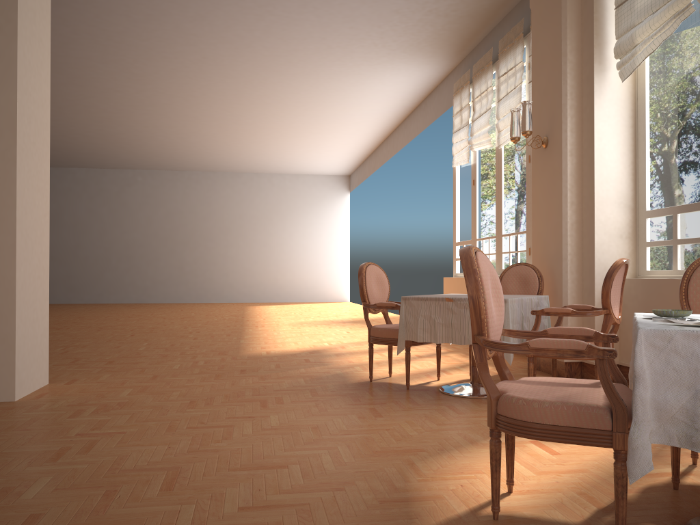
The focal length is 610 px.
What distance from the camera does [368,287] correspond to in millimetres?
4703

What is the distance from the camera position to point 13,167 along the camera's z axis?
3959mm

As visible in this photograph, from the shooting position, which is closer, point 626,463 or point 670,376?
point 670,376

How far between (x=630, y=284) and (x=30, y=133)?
14.6 feet

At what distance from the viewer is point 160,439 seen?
3.02 metres

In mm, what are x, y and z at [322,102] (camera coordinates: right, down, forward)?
(-509, -3068, 11136)

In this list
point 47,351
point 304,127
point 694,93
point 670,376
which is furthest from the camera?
point 304,127

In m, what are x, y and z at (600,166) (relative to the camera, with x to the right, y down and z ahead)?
(1.94, -0.80, 4.68)

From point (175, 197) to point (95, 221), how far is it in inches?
95.2

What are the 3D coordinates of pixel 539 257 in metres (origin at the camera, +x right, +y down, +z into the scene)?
(1.64, -0.11, 5.24)

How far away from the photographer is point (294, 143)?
47.6ft

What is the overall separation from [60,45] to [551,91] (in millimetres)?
6773

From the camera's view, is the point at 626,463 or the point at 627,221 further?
the point at 627,221

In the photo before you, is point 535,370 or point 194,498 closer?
point 194,498

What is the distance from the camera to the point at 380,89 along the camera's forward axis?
10320 millimetres

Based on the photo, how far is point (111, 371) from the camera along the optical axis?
519cm

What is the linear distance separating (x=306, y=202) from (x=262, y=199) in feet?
4.51

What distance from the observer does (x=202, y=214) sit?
1844 cm

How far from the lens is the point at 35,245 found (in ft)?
14.1

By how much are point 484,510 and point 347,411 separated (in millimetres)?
1613

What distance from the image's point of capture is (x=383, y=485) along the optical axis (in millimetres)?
2372

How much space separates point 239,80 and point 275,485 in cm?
859

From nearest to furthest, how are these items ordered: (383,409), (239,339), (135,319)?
(383,409), (239,339), (135,319)
